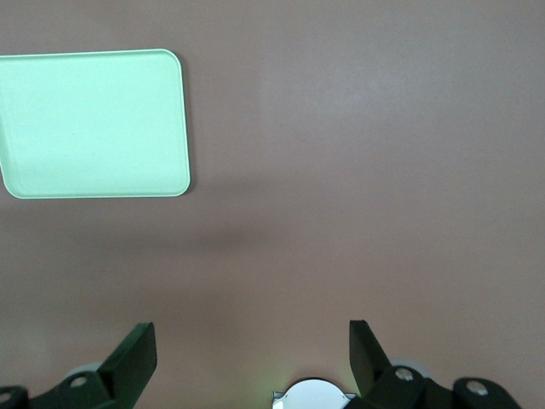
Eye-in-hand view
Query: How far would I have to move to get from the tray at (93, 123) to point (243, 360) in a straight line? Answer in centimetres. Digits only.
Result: 57.4
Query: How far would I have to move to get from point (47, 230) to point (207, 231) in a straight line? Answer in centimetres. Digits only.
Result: 34.0
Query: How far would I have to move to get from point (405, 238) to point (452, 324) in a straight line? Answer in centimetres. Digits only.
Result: 21.3
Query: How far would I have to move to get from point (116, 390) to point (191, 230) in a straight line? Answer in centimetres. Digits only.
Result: 55.4
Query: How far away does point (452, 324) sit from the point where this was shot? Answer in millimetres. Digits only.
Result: 666
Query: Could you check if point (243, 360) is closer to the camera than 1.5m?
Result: yes
